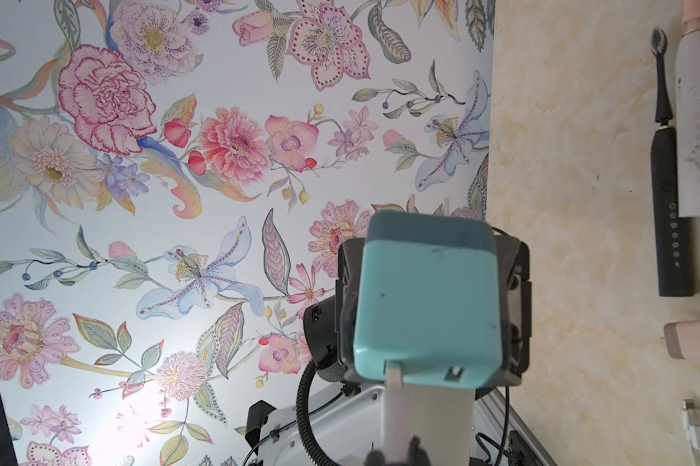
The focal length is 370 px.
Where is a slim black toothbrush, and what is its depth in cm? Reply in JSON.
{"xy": [672, 227], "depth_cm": 31.1}
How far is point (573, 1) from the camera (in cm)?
44.3
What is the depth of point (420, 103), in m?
0.735
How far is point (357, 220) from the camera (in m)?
0.763
